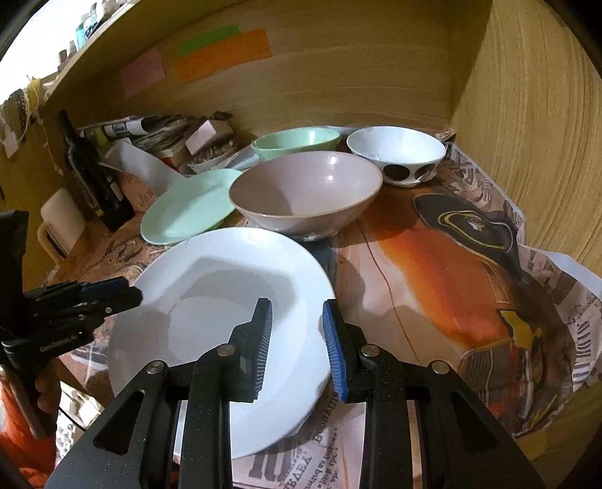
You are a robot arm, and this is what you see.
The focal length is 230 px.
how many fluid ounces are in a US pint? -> There are 16 US fluid ounces in a US pint.
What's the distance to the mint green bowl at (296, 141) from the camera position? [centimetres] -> 39.8 centimeters.
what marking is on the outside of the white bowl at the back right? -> dark spots
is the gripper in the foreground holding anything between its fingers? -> no, nothing held
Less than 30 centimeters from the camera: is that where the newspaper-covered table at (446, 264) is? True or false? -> True.
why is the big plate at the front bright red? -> It isn't red, the big plate at the front is white.
